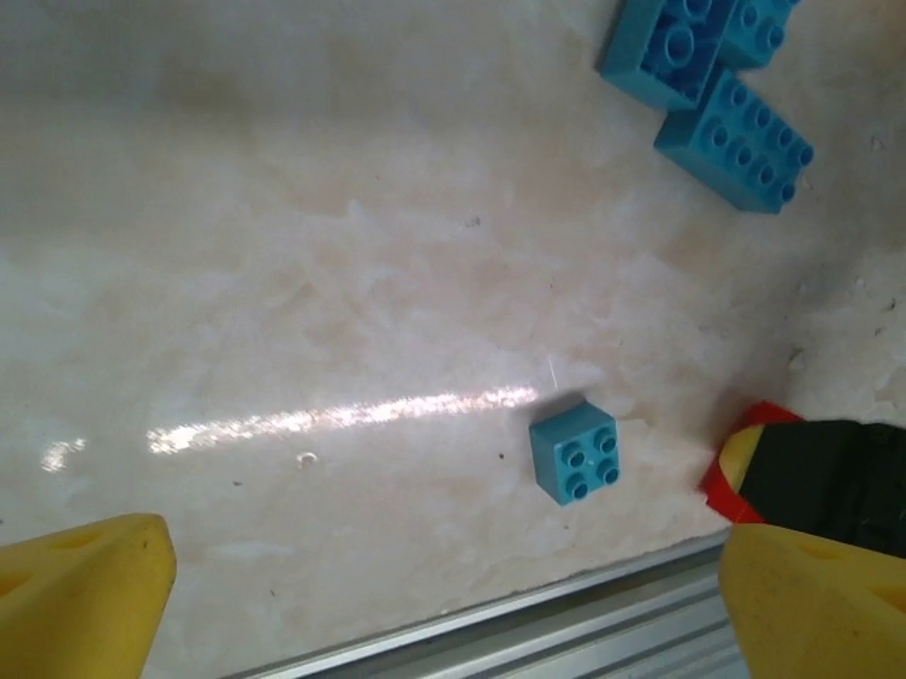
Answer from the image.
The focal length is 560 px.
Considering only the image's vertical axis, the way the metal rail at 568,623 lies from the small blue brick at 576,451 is down.
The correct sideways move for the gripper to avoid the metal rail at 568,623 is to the left.
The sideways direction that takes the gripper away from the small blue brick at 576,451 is left.
